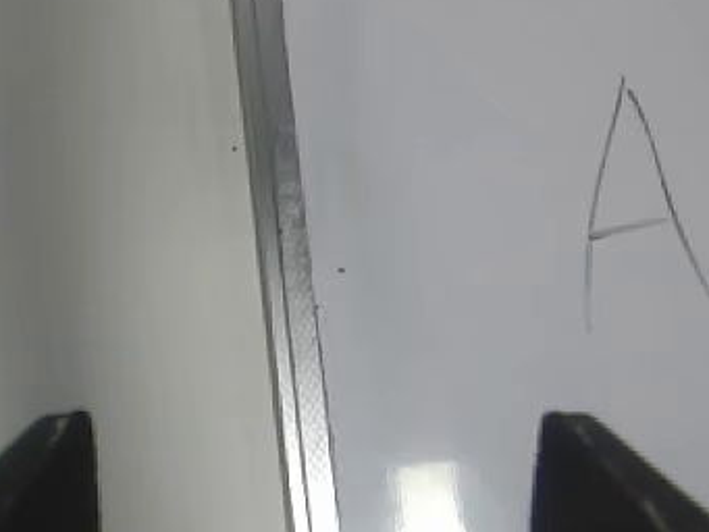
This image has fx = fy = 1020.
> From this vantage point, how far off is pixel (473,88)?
about 37.5 cm
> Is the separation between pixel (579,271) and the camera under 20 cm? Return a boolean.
false
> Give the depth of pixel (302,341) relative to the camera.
about 37.2 cm
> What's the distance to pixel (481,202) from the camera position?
about 37.6 cm
